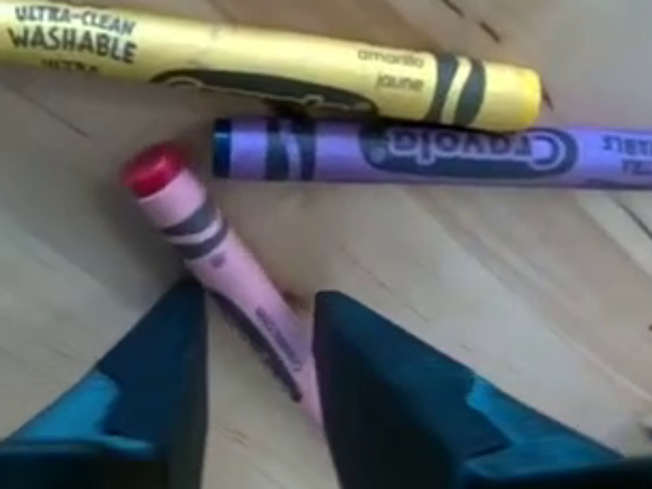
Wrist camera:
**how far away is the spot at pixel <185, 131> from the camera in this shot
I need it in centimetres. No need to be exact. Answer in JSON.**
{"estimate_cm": 9}

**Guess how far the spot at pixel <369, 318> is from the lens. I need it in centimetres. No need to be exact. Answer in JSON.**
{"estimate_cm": 10}

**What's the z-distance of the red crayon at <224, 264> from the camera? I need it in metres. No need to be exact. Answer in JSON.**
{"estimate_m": 0.10}

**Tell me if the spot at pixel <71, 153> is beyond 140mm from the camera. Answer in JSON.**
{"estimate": false}

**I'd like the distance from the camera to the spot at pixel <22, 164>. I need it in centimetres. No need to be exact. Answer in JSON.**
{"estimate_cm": 9}

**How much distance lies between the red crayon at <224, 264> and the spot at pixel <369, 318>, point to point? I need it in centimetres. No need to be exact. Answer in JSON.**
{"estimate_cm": 2}

